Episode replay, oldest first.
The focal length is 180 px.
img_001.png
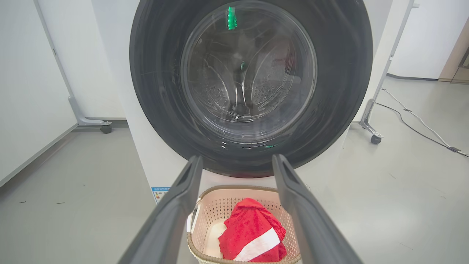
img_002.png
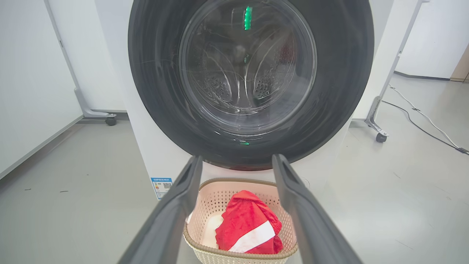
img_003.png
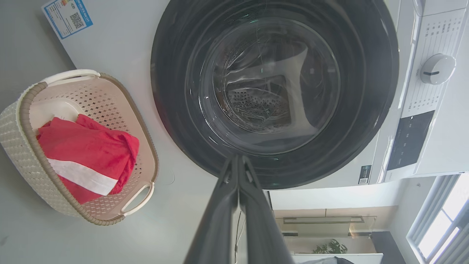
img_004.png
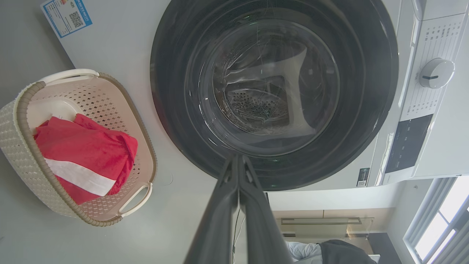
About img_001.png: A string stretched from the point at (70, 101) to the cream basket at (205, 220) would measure 90.9 centimeters.
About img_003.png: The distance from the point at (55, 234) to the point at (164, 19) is 47.1 centimeters.
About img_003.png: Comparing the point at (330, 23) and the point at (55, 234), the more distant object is the point at (55, 234).
